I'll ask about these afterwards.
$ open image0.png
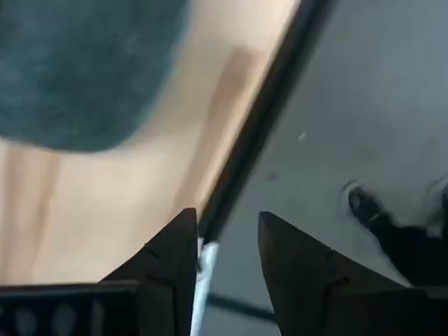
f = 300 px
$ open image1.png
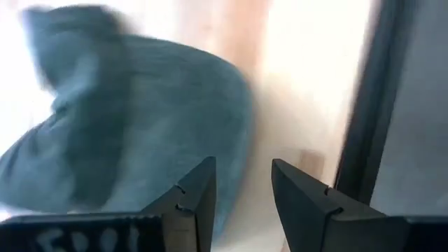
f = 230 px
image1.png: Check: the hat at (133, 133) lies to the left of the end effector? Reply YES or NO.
YES
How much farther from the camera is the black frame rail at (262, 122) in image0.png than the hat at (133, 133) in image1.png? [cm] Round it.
5
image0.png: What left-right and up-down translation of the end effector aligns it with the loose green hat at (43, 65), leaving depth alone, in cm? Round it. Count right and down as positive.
-10, -5
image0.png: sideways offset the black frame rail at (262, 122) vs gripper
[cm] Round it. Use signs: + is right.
3
